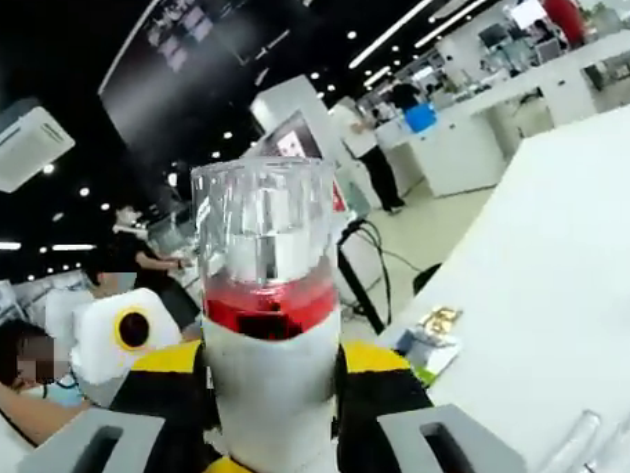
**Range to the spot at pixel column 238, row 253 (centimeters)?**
About 8.0 cm.

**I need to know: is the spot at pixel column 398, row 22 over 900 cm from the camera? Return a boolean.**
False

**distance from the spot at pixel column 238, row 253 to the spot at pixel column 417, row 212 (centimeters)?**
About 317.7 cm.

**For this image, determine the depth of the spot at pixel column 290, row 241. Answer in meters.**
About 0.082 m.

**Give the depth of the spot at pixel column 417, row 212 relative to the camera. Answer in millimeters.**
About 3033 mm.

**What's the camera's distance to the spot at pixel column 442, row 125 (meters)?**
About 2.472 m.

